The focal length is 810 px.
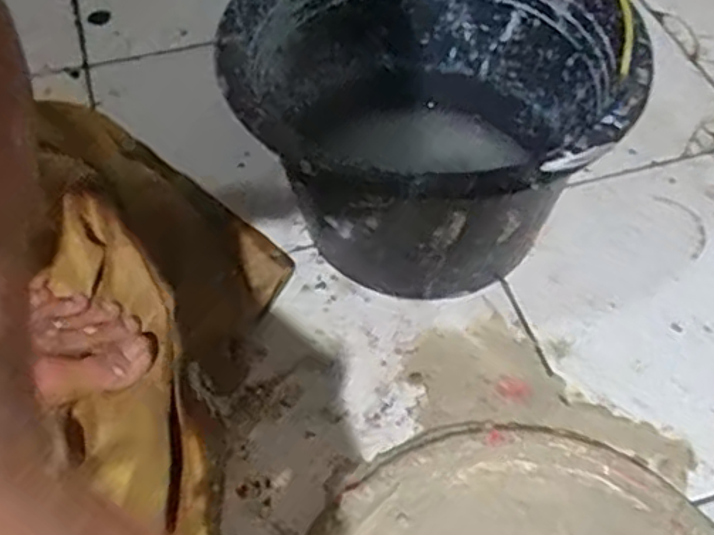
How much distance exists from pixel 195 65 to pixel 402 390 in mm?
467

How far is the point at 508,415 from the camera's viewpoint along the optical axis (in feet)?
1.94

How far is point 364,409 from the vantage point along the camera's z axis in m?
0.60

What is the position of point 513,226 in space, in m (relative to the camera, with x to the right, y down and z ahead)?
(0.112, -0.029, 0.578)

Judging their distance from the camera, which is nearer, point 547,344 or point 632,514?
point 632,514

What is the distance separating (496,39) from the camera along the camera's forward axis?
0.72 meters

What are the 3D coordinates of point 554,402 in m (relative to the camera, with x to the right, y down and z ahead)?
(0.148, 0.101, 0.601)

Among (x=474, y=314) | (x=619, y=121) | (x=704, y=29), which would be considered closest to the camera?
(x=619, y=121)

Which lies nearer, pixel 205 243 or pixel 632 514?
pixel 632 514

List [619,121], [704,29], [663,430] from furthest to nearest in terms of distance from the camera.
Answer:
[704,29] → [663,430] → [619,121]

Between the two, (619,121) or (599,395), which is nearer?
(619,121)

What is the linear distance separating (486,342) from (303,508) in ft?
0.64

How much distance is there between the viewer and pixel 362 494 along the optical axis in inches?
21.24

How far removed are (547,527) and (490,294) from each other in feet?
0.66

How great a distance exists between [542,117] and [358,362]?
27.2 cm

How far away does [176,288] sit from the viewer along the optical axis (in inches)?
25.11

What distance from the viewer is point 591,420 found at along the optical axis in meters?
0.59

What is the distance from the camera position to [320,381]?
614 mm

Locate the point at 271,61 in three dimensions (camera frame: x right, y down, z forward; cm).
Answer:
(-6.6, -15.9, 63.6)

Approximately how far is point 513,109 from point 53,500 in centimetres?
60.4

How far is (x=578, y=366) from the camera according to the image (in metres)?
0.62

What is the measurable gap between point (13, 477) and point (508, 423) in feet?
1.39

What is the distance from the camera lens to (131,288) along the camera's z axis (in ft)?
2.14
